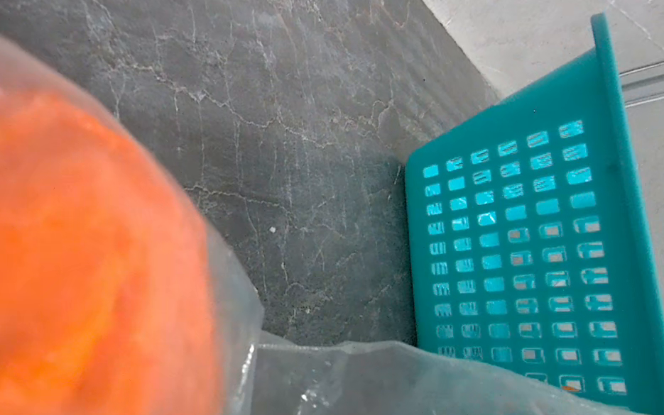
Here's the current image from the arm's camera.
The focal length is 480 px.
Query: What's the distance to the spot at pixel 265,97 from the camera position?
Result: Approximately 7.8 in.
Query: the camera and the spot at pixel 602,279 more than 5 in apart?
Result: Yes.
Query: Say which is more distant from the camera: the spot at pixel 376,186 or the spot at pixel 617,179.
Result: The spot at pixel 376,186.
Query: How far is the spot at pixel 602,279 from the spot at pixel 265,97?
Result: Approximately 6.2 in.
